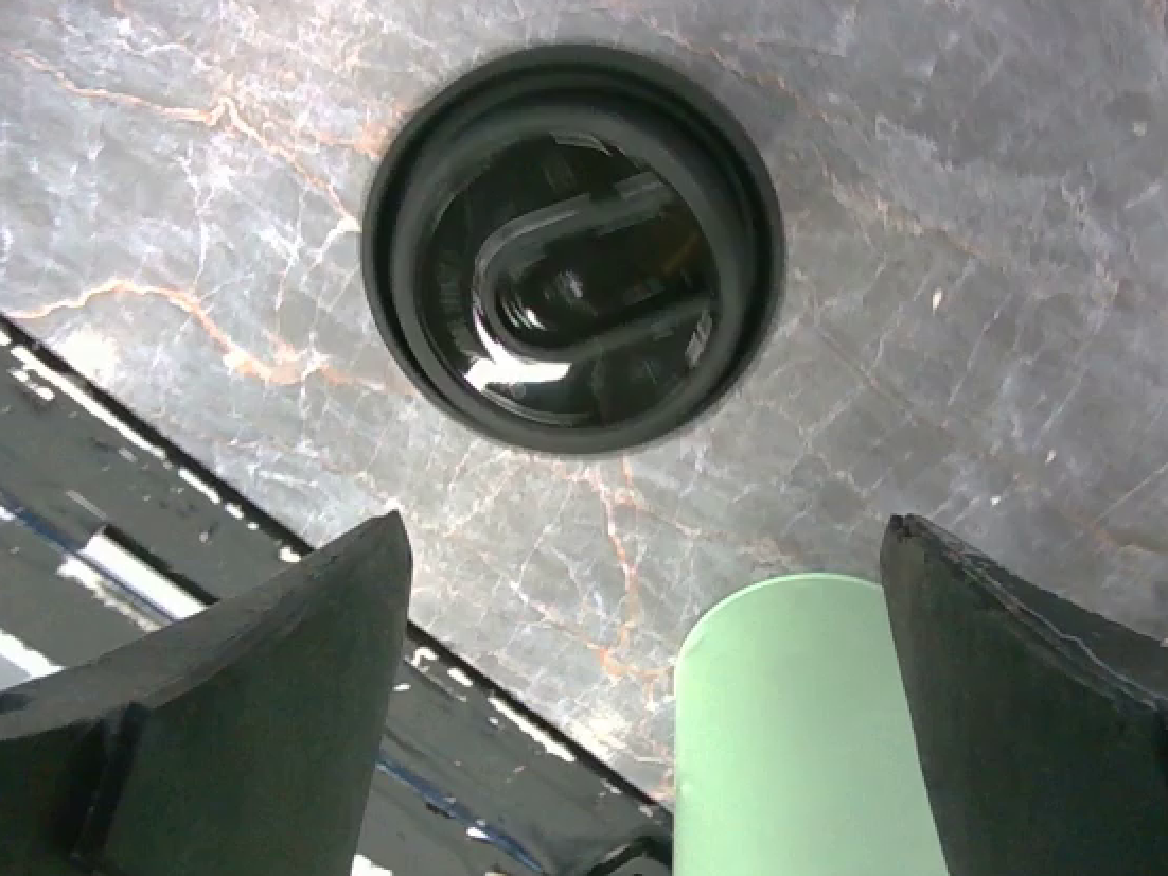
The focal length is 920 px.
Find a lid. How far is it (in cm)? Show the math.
Position in the image: (573, 242)
Edges: (363, 249), (783, 249)
Span in the image = 783 - 363 = 420 px
Physical span ≈ 8.7 cm
Distance = focal length × physical span / span in the image = 920 × 8.7 / 420 = 19.1 cm
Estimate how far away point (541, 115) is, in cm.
16.9
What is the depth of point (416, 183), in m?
0.177
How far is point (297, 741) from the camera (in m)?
0.101
